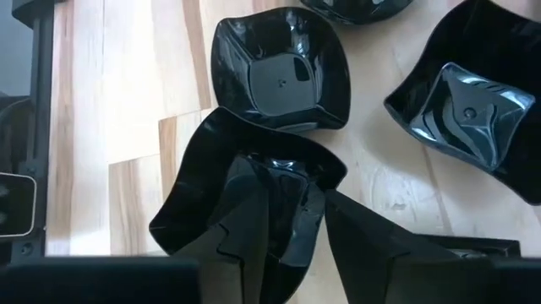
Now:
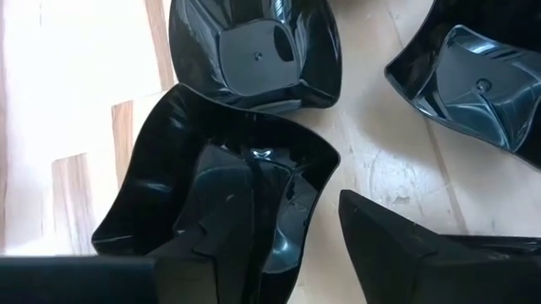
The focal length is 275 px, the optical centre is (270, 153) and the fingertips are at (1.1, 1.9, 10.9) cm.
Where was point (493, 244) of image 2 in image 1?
[469, 244]
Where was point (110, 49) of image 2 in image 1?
[158, 73]
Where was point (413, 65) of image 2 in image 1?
[411, 95]
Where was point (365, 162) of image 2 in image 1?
[369, 174]
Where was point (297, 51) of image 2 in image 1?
[315, 81]
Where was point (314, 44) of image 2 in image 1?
[327, 75]
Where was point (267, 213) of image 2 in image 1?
[286, 216]
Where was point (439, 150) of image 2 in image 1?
[432, 166]
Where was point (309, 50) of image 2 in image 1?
[324, 80]
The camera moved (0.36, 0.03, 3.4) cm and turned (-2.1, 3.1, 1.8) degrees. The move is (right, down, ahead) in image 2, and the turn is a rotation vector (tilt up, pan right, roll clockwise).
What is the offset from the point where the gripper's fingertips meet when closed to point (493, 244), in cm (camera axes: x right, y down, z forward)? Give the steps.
In image 1: (469, 244)
Lens distortion: small
Without the rotation = (469, 244) rotated by (2.1, -3.1, -1.8) degrees = (448, 224)
Disparity in x = 448 - 493 = -45 px
Pixels from centre = 448 - 270 = 178 px
Depth = (focal length * move right - pixels from centre * move ahead) / disparity = (275 * 0.36 - 178 * 3.4) / (-45) = (99 - 605.2) / (-45) = -506.2 / (-45) = 11.2 cm
Right of the camera: about 9.2 cm
Down from the camera: about 3.8 cm
From the fingertips = (right, down, depth) - fingertips = (9.2, 3.8, 11.2) - (1.1, 1.9, 10.9) = (8.1, 1.9, 0.3) cm
Between the fingers? no
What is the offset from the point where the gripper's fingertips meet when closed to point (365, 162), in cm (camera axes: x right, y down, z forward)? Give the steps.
In image 1: (369, 174)
Lens distortion: small
Without the rotation = (369, 174) rotated by (2.1, -3.1, -1.8) degrees = (353, 161)
Disparity in x = 353 - 365 = -12 px
Pixels from centre = 353 - 270 = 83 px
Depth = (focal length * move right - pixels from centre * move ahead) / disparity = (275 * 0.36 - 83 * 3.4) / (-12) = (99 - 282.2) / (-12) = -183.2 / (-12) = 15.3 cm
Right of the camera = (x - centre x) * depth / focal length = (365 - 270) * 15.3 / 275 = 5.3 cm
Down from the camera = (y - centre y) * depth / focal length = (162 - 153) * 15.3 / 275 = 0.5 cm
From the fingertips = (right, down, depth) - fingertips = (5.3, 0.5, 15.3) - (1.1, 1.9, 10.9) = (4.2, -1.4, 4.4) cm
Between the fingers? no
